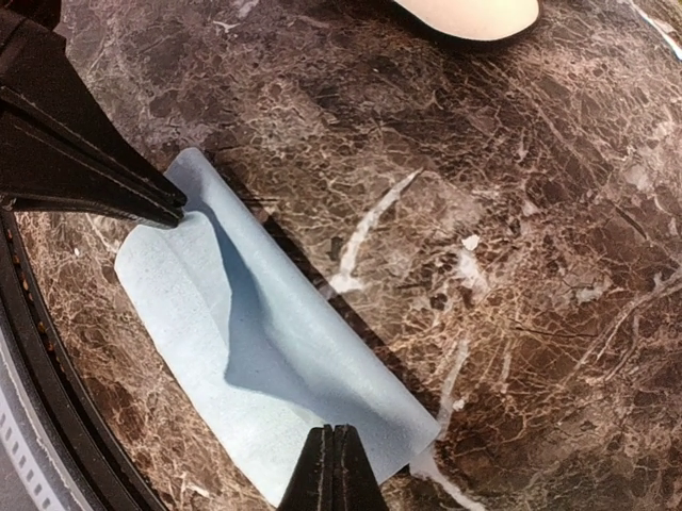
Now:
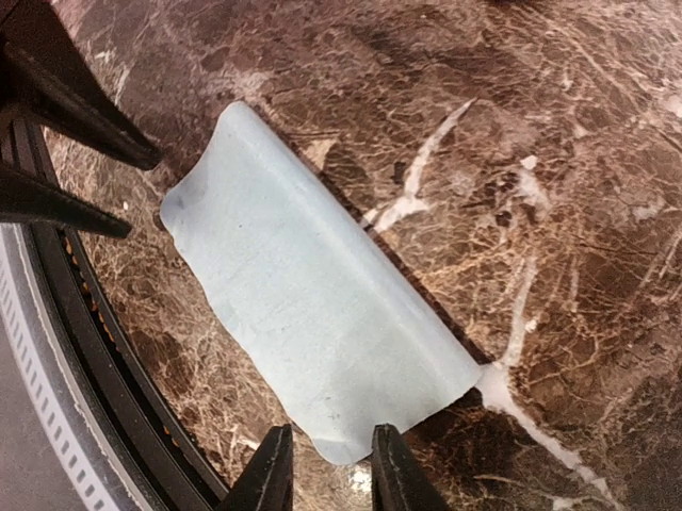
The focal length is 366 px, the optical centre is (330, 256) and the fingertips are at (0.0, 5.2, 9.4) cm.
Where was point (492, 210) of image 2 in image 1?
[428, 292]
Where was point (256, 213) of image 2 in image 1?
[212, 276]
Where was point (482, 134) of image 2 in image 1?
[424, 210]
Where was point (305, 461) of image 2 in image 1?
[247, 509]
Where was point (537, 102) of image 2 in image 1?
[487, 175]
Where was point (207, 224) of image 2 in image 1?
[160, 282]
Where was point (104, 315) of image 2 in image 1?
[61, 357]
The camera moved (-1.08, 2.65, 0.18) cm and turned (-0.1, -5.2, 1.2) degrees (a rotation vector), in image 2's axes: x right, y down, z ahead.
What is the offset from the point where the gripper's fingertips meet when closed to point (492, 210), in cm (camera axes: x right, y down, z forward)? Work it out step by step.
Match in image 1: (428, 292)
Lens distortion: small
Corrected for the turn = (428, 292) rotated by (0.1, 5.2, -1.2) degrees = (465, 290)
Shift in y = 290 − 210 = 80 px
Pixels from centre = 290 − 256 = 34 px
Depth = (focal length × move down − pixels from centre × move ahead) ÷ shift = (366 × 2.65 − 34 × 0.18) ÷ 80 = (969.9 − 6.12) ÷ 80 = 963.78 ÷ 80 = 12.0 cm
Right of the camera ≈ 5.8 cm
Down from the camera ≈ -1.6 cm
From the fingertips = (right, down, depth) − fingertips = (5.8, -1.6, 12.0) − (0.0, 5.2, 9.4) = (5.8, -6.8, 2.6) cm
Between the fingers? no
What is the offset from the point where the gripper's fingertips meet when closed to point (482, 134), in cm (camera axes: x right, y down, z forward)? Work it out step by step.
Match in image 1: (424, 210)
Lens distortion: too large to triangulate
Depth ≈ 11.7 cm
Right of the camera ≈ 5.3 cm
Down from the camera ≈ -4.3 cm
From the fingertips = (right, down, depth) − fingertips = (5.3, -4.3, 11.7) − (0.0, 5.2, 9.4) = (5.3, -9.5, 2.3) cm
Between the fingers? no
